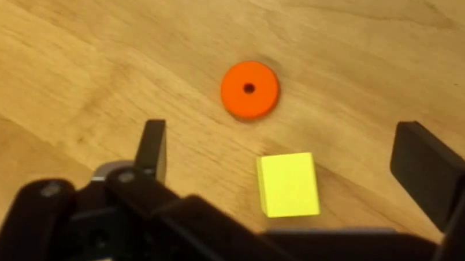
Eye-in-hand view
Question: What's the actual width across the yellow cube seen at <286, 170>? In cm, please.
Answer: About 3.1 centimetres

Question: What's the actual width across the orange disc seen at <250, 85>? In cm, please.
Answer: About 3.7 centimetres

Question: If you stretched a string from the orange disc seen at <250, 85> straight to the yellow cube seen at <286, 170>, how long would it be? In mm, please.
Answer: About 61 millimetres

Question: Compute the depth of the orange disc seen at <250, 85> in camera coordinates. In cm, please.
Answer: About 27.2 centimetres

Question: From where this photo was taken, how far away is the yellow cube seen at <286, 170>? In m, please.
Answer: About 0.239 metres

